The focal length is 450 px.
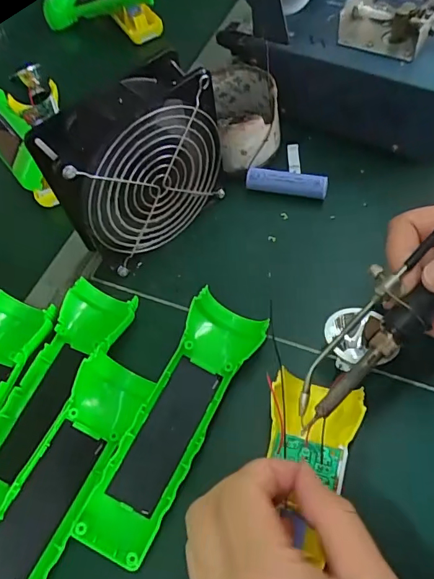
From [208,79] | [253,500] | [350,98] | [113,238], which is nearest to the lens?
[253,500]

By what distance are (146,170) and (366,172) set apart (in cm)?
19.3

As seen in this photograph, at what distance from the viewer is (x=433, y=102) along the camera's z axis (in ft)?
1.065

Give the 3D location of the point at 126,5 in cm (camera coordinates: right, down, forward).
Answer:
(-10.7, -33.6, 53.2)

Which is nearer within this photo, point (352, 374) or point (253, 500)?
point (253, 500)

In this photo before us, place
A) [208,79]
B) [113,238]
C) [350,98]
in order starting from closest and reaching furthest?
[208,79]
[113,238]
[350,98]

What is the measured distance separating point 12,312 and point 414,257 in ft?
0.898

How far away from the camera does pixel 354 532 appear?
0.611 ft

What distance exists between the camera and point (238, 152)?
36.7 cm

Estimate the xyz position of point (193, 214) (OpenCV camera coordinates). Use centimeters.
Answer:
(-1.9, -6.1, 36.1)

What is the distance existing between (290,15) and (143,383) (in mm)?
319

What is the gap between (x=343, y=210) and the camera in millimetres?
363

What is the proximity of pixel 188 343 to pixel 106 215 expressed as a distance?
10.1 centimetres

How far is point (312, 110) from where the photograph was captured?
39.9 centimetres

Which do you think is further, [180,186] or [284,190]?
[284,190]

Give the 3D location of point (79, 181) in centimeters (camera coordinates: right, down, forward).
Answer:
(-8.2, -6.5, 26.8)

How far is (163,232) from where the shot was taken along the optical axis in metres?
0.351

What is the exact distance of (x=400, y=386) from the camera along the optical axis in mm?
283

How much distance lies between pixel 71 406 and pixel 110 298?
9.3 centimetres

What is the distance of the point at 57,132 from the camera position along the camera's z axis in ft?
0.901

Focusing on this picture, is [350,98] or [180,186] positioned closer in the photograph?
[180,186]

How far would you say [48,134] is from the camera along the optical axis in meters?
0.272

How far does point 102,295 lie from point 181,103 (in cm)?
14.6
